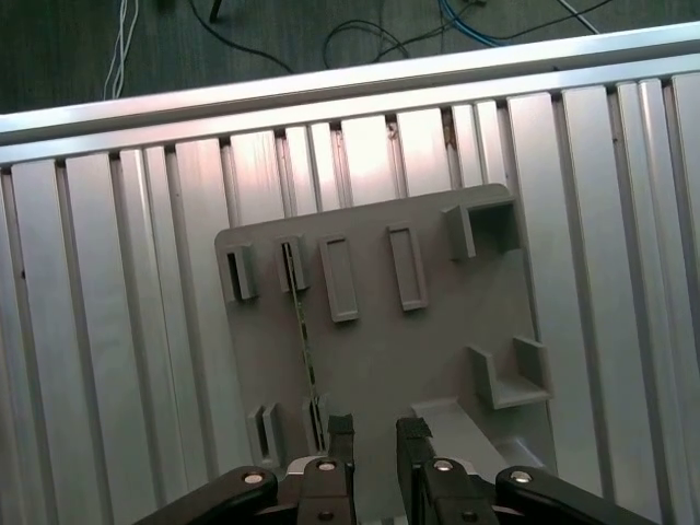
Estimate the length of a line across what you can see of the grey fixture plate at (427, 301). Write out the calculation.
Actual size ≈ 20.5 cm
Edge pixels: (241, 384), (533, 333)
Size in the image = √((533 − 241)² + (384 − 333)²) = 296 px
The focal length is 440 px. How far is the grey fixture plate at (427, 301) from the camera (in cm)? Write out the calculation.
Depth = focal length × actual size ÷ size in the image = 440 × 20.5 ÷ 296 = 30.5 cm
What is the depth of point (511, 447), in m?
0.29
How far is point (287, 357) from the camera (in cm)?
29.9
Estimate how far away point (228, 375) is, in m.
0.31
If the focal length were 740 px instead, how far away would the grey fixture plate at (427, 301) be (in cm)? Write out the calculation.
Depth = focal length × actual size ÷ size in the image = 740 × 20.5 ÷ 296 = 51.2 cm
